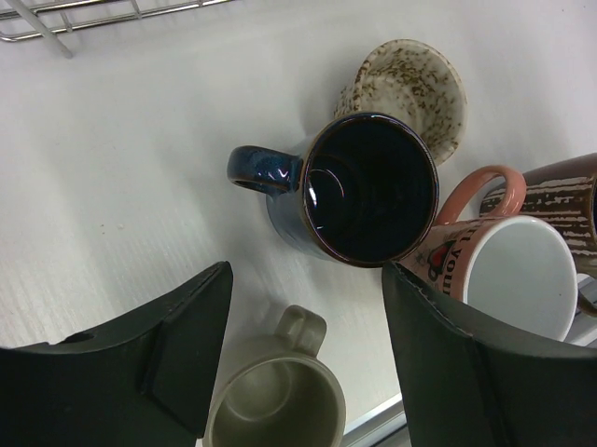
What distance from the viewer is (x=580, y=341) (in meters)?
0.289

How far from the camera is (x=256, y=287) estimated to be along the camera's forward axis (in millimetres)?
212

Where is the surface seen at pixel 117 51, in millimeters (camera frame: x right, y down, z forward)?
(-97, -90, 187)

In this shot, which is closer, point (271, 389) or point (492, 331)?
point (492, 331)

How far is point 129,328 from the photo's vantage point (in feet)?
0.265

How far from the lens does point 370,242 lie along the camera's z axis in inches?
6.53

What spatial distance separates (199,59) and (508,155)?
225mm

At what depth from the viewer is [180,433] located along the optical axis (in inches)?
3.63

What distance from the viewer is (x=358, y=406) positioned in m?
0.233

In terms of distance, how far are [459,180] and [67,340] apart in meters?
0.246

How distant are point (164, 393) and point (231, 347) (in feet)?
0.405

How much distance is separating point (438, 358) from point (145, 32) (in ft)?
0.674

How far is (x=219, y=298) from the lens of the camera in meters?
0.131

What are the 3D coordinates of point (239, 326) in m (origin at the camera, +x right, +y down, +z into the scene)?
(-0.037, 0.059, 0.209)

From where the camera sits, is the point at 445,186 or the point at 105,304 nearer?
the point at 105,304

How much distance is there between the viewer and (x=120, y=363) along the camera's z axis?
6.3 cm

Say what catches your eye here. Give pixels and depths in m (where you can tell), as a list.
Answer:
- olive cup [275,405]: 0.205 m
- speckled cup [410,84]: 0.231 m
- dark blue cup [368,186]
- pink cup [518,270]: 0.188 m

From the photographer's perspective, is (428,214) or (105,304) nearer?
(428,214)
